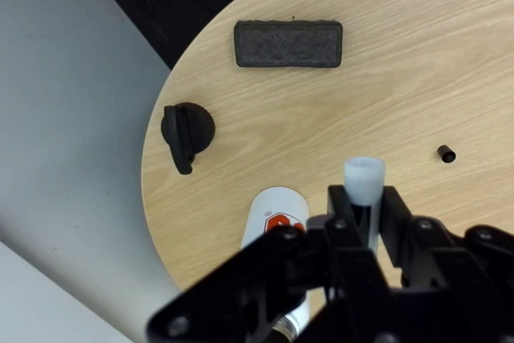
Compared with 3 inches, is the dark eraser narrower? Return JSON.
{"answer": true}
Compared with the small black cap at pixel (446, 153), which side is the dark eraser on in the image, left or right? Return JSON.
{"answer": "left"}
